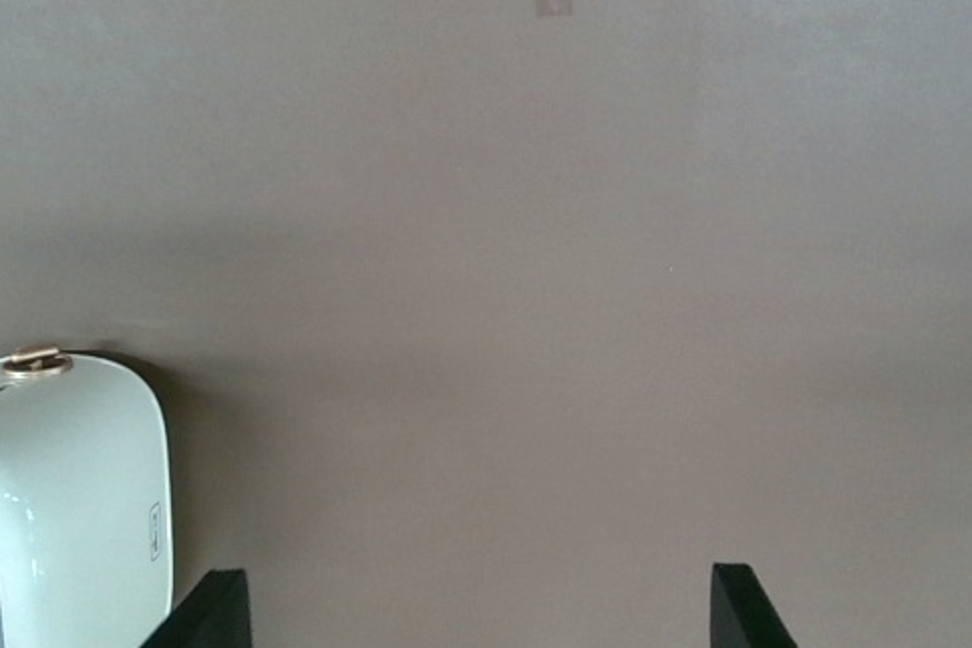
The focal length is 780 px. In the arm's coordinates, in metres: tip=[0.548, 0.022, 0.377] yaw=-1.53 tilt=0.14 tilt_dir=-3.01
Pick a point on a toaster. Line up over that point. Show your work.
Toaster: at (29, 540)
Going straight down, the gripper lands at: (510, 248)
Offset right in the picture: about -0.254 m
Offset up in the picture: about -0.119 m
Picture right, in the arm's axes = (cos(yaw), sin(yaw)) = (cos(-1.53), sin(-1.53)) = (0.041, -0.999)
Picture up, in the arm's axes = (-sin(yaw), cos(yaw)) = (0.999, 0.041)
Move = offset right * picture right + offset up * picture up = -0.254 * (0.041, -0.999) + (-0.119) * (0.999, 0.041) = (-0.129, 0.249) m
Target = tip + move = (0.548, 0.022) + (-0.129, 0.249) = (0.419, 0.271) m
Length of the move = sqrt((-0.129)^2 + 0.249^2) = 0.280 m
Lined up before moving (within 0.02 m)? 0.280 >= 0.02, so no
